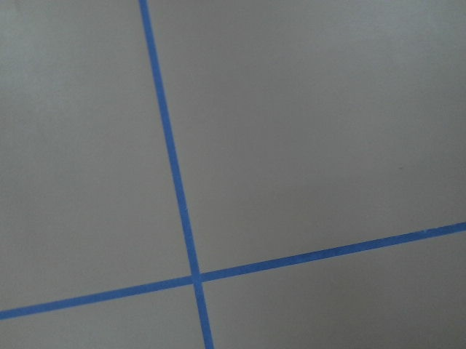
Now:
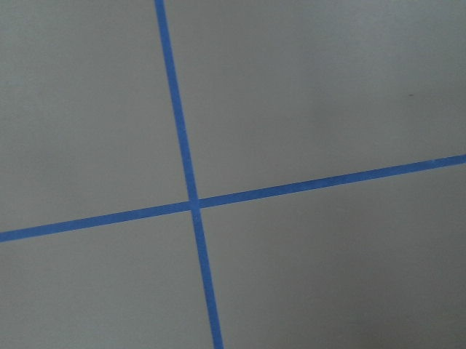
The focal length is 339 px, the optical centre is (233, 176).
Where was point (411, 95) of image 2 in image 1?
[401, 168]
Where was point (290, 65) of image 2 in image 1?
[283, 144]
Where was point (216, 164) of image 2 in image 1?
[216, 240]
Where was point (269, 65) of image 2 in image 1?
[263, 145]
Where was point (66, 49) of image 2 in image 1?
[77, 137]
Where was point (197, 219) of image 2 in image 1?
[199, 293]
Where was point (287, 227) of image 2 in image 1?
[284, 299]
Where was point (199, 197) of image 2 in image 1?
[200, 271]
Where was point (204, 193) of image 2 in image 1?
[205, 267]
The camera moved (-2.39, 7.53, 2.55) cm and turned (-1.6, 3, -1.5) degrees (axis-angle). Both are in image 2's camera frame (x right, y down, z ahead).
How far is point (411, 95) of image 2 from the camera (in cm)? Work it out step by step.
In image 1: (401, 168)
Lens distortion: small
With the camera's turn undone = (401, 168) rotated by (1.6, -3, 1.5) degrees = (380, 163)
Disparity in y = 163 − 95 = 68 px
Pixels from centre = 163 − 176 = -13 px
Depth = (focal length × move down − pixels from centre × move ahead) / disparity = (339 × 7.53 − (-13) × 2.55) / 68 = (2552.67 − (-33.15)) / 68 = 2585.82 / 68 = 38.0 cm
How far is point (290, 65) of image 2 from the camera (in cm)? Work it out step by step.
In image 1: (283, 144)
Lens distortion: small
With the camera's turn undone = (283, 144) rotated by (1.6, -3, 1.5) degrees = (266, 136)
Disparity in y = 136 − 65 = 71 px
Pixels from centre = 136 − 176 = -40 px
Depth = (focal length × move down − pixels from centre × move ahead) / disparity = (339 × 7.53 − (-40) × 2.55) / 71 = (2552.67 − (-102)) / 71 = 2654.67 / 71 = 37.4 cm
